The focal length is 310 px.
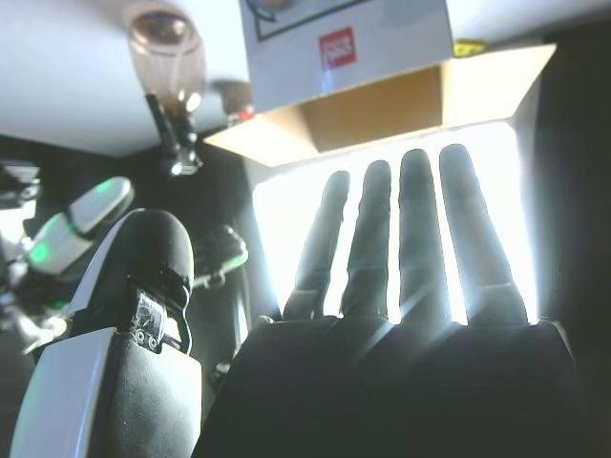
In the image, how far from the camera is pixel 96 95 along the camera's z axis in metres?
0.418

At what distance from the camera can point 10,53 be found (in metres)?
0.321

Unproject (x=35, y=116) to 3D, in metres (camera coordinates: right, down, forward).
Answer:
(-0.429, -0.180, 0.451)

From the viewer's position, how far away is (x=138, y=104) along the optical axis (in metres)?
0.455

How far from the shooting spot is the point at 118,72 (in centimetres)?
37.6

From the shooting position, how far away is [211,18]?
30.5cm

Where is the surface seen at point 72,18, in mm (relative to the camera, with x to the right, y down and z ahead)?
(-240, -210, 287)

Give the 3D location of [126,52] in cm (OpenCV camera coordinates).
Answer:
(-22.0, -20.8, 34.2)

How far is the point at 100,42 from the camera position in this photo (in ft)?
1.054

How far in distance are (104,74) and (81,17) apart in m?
0.098

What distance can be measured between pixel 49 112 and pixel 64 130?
62 mm

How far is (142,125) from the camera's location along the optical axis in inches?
20.47

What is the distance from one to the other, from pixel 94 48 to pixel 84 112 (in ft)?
0.549

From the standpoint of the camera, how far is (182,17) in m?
0.300

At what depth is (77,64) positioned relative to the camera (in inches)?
13.83
